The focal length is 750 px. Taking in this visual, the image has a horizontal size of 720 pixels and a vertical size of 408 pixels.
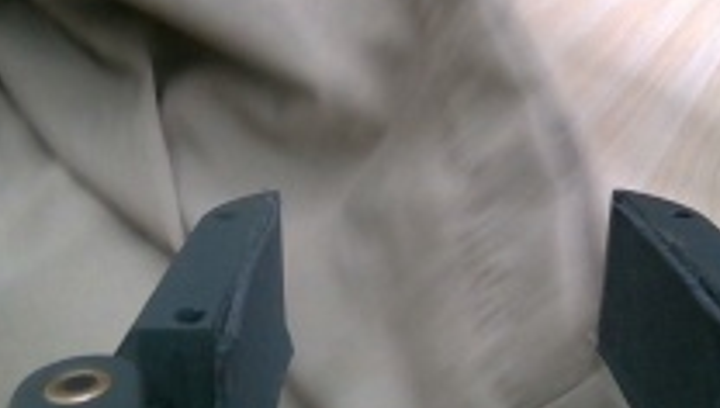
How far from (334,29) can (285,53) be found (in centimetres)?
1.2

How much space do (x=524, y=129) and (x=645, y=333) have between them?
6.1 cm

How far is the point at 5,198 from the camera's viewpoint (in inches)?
6.68

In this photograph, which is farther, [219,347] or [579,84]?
[579,84]

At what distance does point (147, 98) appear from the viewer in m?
0.19

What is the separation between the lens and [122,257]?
17.2 centimetres

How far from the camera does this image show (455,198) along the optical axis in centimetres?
14.8

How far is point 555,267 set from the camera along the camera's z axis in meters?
0.13

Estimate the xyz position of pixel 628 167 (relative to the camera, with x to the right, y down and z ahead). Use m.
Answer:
(0.102, -0.014, 0.284)

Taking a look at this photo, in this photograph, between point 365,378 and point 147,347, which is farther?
point 365,378

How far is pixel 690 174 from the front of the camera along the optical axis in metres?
0.30

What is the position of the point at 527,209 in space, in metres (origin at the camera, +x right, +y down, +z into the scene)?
(0.031, 0.001, 0.137)

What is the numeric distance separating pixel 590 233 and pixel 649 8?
11.84 inches

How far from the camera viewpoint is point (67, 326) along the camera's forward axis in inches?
6.17

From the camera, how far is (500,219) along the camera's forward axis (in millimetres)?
140

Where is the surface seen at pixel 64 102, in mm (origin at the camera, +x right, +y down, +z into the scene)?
(-74, -25, 188)

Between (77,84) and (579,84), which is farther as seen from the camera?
(579,84)

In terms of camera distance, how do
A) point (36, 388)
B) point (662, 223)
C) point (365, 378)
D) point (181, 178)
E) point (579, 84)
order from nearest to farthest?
point (36, 388) → point (662, 223) → point (365, 378) → point (181, 178) → point (579, 84)

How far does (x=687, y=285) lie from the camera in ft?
0.26

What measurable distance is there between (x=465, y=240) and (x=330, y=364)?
41 mm

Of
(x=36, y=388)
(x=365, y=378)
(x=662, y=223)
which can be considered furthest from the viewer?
(x=365, y=378)

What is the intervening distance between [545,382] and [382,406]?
0.04m
